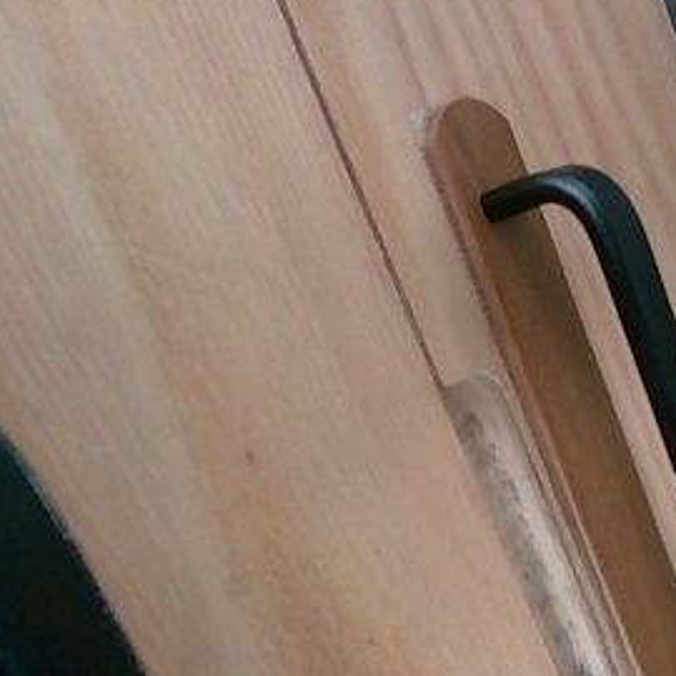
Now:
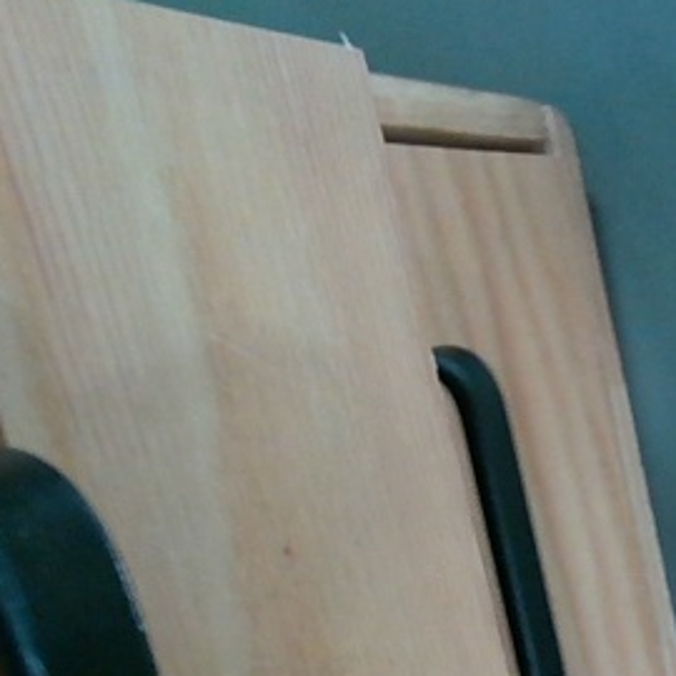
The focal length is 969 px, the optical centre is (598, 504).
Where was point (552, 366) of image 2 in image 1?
[660, 192]
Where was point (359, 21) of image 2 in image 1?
out of view
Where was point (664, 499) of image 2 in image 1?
out of view
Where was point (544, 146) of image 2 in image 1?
out of view
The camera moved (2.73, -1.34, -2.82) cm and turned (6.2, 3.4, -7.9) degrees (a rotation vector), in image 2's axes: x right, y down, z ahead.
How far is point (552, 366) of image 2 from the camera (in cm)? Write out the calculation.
Match in image 1: (660, 192)
Lens distortion: small
With the camera's turn undone = (660, 192) rotated by (-6.2, -3.4, 7.9) degrees = (636, 312)
Parallax in x = 636 - 552 = 84 px
Pixels from centre = 636 - 598 = 38 px
Depth = (focal length · move right - pixels from centre · move ahead) / parallax = (969 · 2.73 - 38 · (-2.82)) / 84 = (2645.37 - (-107.16)) / 84 = 2752.53 / 84 = 32.8 cm
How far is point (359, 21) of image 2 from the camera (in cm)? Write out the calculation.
Match in image 1: out of view, so can't triangulate
Estimated depth ≈ 39.0 cm
